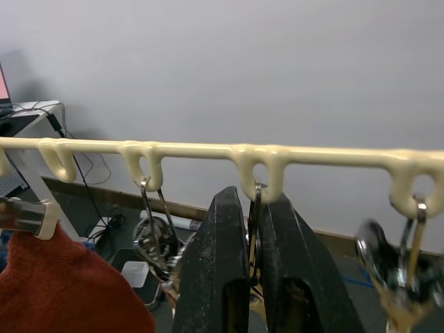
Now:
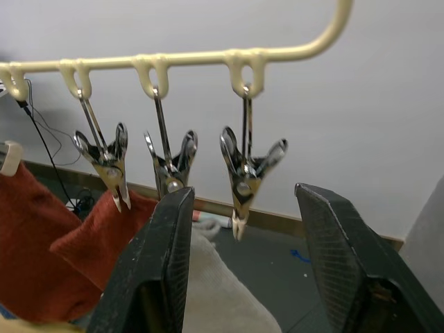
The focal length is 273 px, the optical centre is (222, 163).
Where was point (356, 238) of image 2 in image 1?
on the gripper
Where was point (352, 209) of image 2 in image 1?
on the gripper
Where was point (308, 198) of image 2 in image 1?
on the gripper
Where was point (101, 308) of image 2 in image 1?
on the gripper
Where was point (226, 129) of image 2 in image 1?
moved
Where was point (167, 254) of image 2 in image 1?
on the gripper
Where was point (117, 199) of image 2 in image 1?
moved
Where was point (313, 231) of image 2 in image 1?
on the gripper
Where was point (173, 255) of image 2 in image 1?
on the gripper
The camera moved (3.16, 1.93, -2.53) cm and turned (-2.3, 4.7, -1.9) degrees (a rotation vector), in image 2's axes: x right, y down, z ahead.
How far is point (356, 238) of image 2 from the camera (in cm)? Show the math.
Match in image 1: it moves with the camera, so can't triangulate
Depth: about 6.6 cm
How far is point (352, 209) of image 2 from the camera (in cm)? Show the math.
Match in image 1: it moves with the camera, so can't triangulate
Depth: about 7.5 cm
